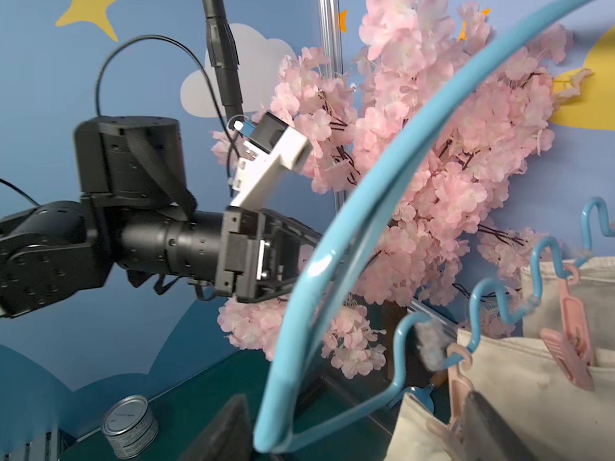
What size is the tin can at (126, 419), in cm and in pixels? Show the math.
Real size ≈ 9.4 cm
Edge pixels: (117, 403), (143, 449)
Apparent size = √((143 − 117)² + (449 − 403)²) = 53 px
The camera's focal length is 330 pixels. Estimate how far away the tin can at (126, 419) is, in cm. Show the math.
Distance from the camera = focal length × real size / apparent size = 330 × 9.4 / 53 = 58.5 cm
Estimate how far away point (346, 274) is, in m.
0.080
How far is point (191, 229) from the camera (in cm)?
28.1
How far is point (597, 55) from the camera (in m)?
0.412
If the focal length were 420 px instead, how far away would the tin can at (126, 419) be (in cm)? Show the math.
Distance from the camera = focal length × real size / apparent size = 420 × 9.4 / 53 = 74.5 cm
